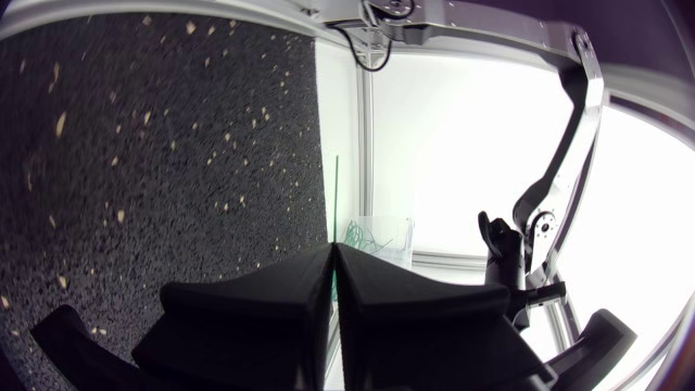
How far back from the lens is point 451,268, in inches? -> 32.7 in
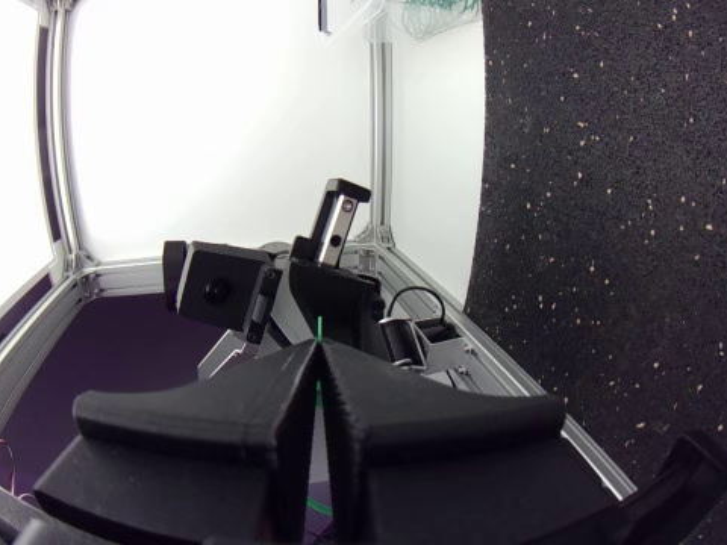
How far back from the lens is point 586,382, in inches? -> 11.5 in
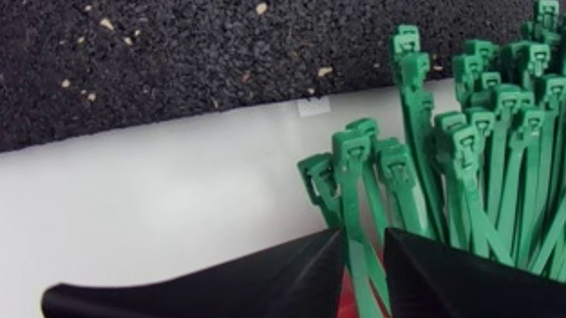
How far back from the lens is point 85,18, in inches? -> 5.8 in
